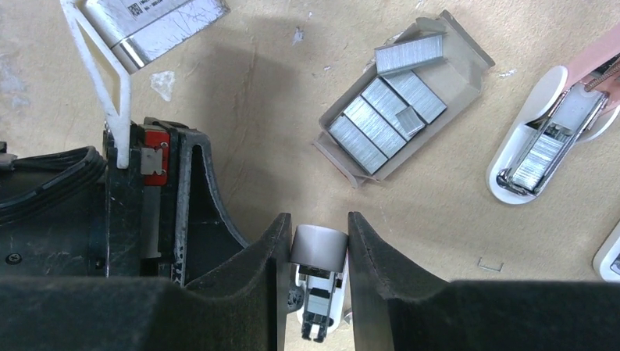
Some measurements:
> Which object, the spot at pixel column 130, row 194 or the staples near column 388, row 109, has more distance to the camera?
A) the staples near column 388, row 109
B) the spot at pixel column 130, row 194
A
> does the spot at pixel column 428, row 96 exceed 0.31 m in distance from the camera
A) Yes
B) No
B
